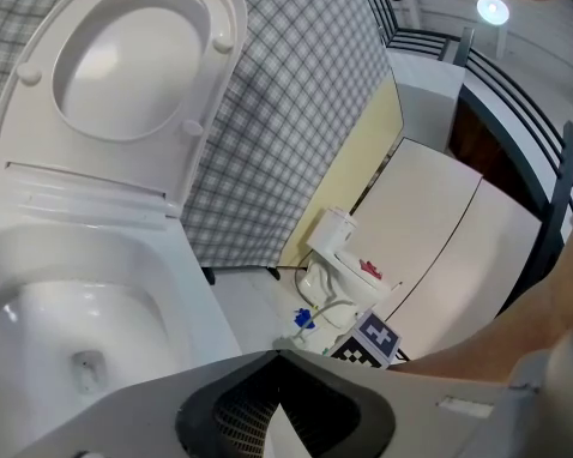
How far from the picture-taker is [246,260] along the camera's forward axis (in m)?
1.06

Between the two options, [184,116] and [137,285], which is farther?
[184,116]

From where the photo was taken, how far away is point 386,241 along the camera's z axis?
1.54m

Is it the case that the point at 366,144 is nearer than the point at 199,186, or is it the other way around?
the point at 199,186

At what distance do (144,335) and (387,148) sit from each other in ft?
6.51

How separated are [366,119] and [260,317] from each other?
55.28 inches

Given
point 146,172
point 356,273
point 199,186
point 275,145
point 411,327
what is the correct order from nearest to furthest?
point 146,172 → point 199,186 → point 275,145 → point 356,273 → point 411,327

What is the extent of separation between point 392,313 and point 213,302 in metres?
1.65

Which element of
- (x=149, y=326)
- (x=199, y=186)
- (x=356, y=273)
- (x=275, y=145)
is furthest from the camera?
(x=356, y=273)

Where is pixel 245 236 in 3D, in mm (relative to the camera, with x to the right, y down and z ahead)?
(-222, 40, 956)

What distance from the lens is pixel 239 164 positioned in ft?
2.34

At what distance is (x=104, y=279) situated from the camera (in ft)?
0.71

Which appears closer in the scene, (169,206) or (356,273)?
(169,206)

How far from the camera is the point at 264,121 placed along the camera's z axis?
68.2cm

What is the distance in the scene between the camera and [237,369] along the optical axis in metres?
0.07

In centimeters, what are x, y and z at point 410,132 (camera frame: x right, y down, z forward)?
(141.7, -113.2, 180.5)

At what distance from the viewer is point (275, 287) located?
3.912 feet

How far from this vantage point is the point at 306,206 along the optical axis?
1.19 metres

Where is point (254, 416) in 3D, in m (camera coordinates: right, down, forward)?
(-0.013, 0.091, 0.059)

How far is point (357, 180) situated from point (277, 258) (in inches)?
36.43

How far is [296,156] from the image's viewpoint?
90.3 centimetres

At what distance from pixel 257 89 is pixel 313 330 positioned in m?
1.24

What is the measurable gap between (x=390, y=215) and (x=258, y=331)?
1494 mm
